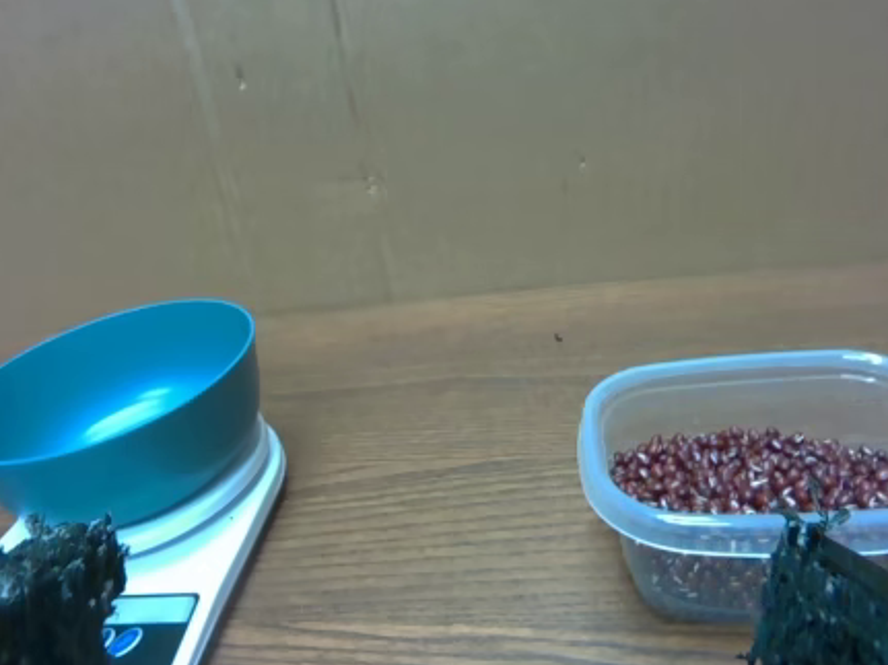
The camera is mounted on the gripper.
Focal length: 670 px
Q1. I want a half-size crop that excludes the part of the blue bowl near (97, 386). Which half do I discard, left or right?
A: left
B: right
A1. A: left

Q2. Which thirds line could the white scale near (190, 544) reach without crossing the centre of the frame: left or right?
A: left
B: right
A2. A: left

